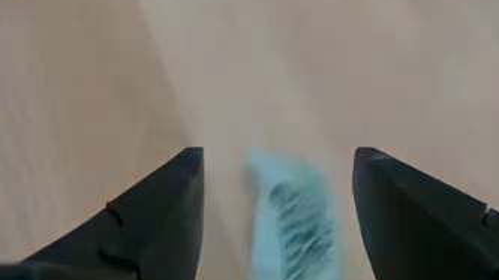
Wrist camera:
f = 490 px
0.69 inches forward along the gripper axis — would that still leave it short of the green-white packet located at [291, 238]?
Yes
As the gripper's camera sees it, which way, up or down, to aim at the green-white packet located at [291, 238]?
Shift down.
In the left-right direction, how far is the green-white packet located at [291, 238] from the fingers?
Probably 0.4 inches to the right.
